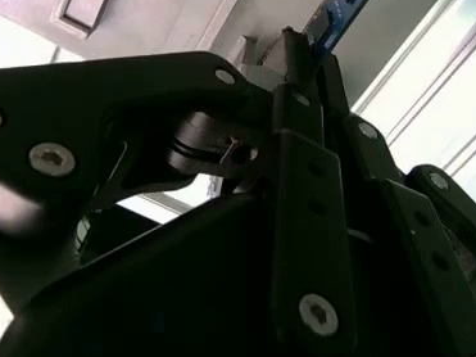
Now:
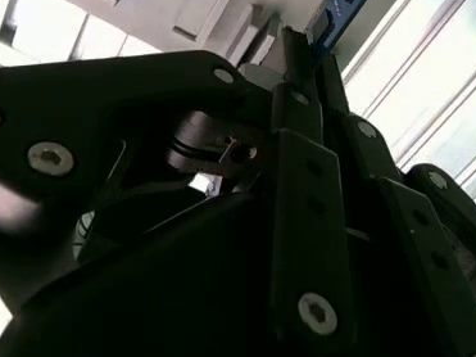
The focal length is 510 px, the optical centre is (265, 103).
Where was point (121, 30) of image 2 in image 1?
hidden
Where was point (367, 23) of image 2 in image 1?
[377, 58]
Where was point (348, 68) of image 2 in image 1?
[354, 107]
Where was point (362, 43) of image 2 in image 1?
[371, 80]
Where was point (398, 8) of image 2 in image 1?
[413, 41]
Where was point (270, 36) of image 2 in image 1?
hidden
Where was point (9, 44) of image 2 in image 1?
out of view
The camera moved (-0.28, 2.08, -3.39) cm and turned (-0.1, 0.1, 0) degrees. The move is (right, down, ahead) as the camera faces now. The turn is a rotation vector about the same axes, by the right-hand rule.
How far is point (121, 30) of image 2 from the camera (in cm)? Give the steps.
In image 1: hidden, so can't triangulate
Depth by eye ≈ 27.0 cm
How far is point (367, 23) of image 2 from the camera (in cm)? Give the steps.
In image 1: (377, 58)
Lens distortion: small
Without the rotation = (377, 58) rotated by (0.1, -0.1, 0) degrees = (376, 57)
Parallax in y = 57 − 23 = 34 px
Pixels from centre = 57 − 103 = -46 px
Depth = (focal length × move down − pixels from centre × move ahead) ÷ parallax = (510 × 2.08 − (-46) × (-3.39)) ÷ 34 = (1060.8 − 155.94) ÷ 34 = 904.86 ÷ 34 = 26.6 cm
